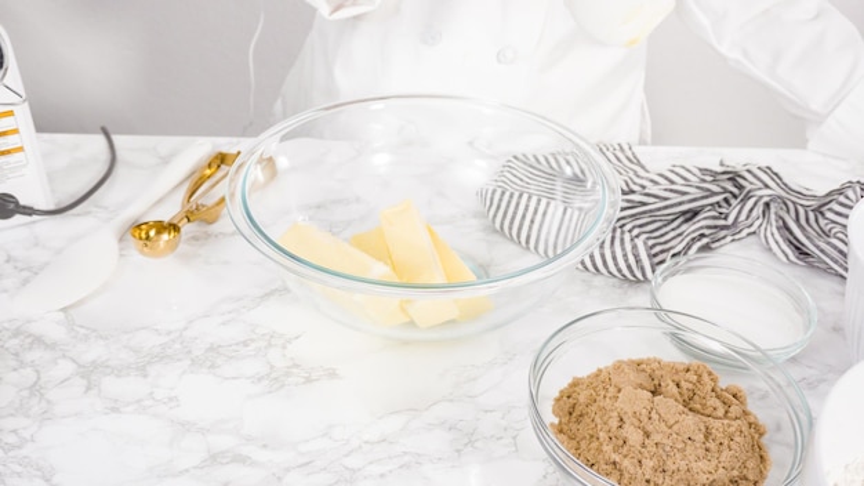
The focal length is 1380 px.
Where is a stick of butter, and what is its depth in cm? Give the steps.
Position in the image: (347, 264)
Endpoints: (291, 225), (407, 321)
Span in the image = sqrt((407 - 291)**2 + (321 - 225)**2) = 151 px
True span ~ 9.9 cm
Distance = focal length * true span / span in the image = 1380 * 9.9 / 151 = 90.5 cm
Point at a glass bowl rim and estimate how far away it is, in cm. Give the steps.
Position in the image: (418, 290)
Endpoints: (225, 205), (617, 210)
Span in the image = sqrt((617 - 225)**2 + (210 - 205)**2) = 392 px
True span ~ 25.4 cm
Distance = focal length * true span / span in the image = 1380 * 25.4 / 392 = 89.4 cm
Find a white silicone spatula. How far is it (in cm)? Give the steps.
Position in the image: (101, 245)
Endpoints: (20, 312), (209, 142)
Span in the image = sqrt((209 - 20)**2 + (312 - 142)**2) = 254 px
True span ~ 17.6 cm
Distance = focal length * true span / span in the image = 1380 * 17.6 / 254 = 95.6 cm
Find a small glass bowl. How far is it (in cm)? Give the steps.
Position in the image: (739, 301)
Endpoints: (656, 272), (815, 329)
Span in the image = sqrt((815 - 656)**2 + (329 - 272)**2) = 169 px
True span ~ 11.7 cm
Distance = focal length * true span / span in the image = 1380 * 11.7 / 169 = 95.5 cm
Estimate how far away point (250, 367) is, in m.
0.902
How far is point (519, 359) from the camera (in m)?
0.916
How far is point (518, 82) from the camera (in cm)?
119.8
